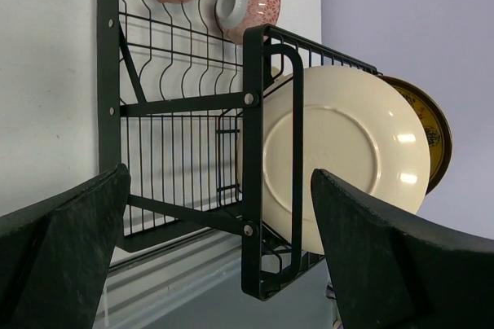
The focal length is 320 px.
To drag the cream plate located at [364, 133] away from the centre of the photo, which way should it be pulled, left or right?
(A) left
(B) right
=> (B)
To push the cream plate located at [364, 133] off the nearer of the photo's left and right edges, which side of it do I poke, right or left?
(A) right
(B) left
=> (B)
